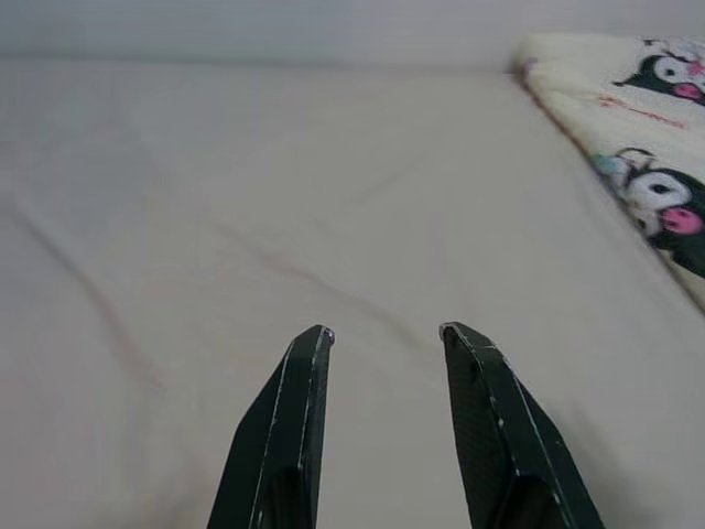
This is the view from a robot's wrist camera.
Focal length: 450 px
the surface at (561,238) distance from viewpoint (centimetres):
57.7
the surface at (314,202) depth value (centimetres):
56.7
real distance the surface at (561,238) to the surface at (617,44) (centimetres):
57.7
the surface at (602,393) depth value (centimetres):
43.3
